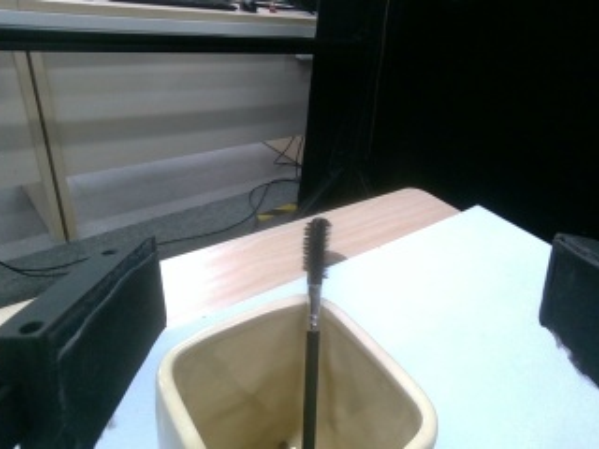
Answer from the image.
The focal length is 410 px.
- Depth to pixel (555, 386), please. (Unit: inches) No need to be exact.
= 12
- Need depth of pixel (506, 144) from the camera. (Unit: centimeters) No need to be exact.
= 106
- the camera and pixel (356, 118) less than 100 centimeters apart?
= No.
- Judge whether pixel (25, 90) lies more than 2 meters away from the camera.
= No.
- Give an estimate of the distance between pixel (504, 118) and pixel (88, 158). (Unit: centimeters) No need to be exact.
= 122
